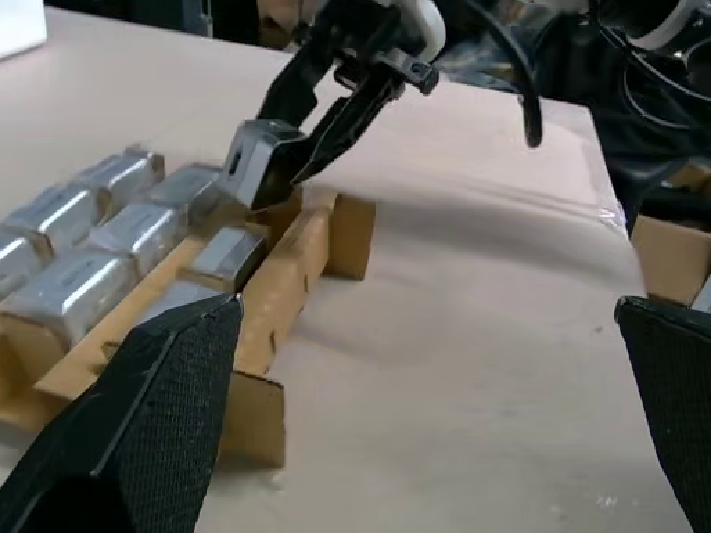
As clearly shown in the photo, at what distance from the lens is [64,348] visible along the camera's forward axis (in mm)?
208

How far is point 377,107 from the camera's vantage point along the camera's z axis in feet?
0.949

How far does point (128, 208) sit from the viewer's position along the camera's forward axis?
0.269 m

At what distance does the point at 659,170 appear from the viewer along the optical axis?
82.5cm

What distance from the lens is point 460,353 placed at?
0.885ft

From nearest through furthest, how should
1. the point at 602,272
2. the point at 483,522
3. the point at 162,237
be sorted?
the point at 483,522
the point at 162,237
the point at 602,272

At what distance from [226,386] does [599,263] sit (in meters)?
0.313

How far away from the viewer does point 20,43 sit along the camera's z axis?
23.42 inches

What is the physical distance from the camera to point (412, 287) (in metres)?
0.312

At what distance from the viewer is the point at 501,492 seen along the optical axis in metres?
0.206

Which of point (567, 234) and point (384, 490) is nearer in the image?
point (384, 490)

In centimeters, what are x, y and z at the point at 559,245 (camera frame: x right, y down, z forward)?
(13.7, -1.4, 36.4)

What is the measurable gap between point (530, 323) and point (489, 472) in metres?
0.102

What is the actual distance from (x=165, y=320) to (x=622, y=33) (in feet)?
1.108

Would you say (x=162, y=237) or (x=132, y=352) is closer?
(x=132, y=352)

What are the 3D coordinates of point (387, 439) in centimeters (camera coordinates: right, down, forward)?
(1.3, 7.1, 22.3)

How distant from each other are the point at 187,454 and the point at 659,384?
0.240ft
